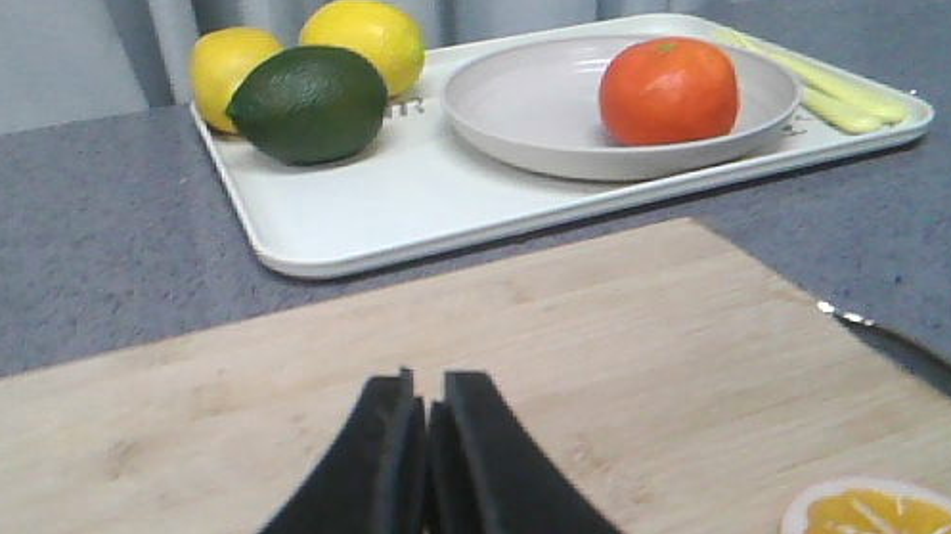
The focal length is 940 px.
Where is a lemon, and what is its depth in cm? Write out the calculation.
Location: (375, 29)
Opposite edges: (320, 8), (421, 67)
Size in pixels = √((421 − 320)² + (67 − 8)²) = 117 px
Physical size ≈ 7.3 cm
Depth = focal length × physical size / size in pixels = 940 × 7.3 / 117 = 58.6 cm
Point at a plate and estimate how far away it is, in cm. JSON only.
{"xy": [521, 104], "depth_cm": 59.1}
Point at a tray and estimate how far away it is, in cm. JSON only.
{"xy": [421, 196], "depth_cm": 48.0}
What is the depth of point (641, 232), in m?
0.41
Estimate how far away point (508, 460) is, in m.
0.10
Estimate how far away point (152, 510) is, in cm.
27.2
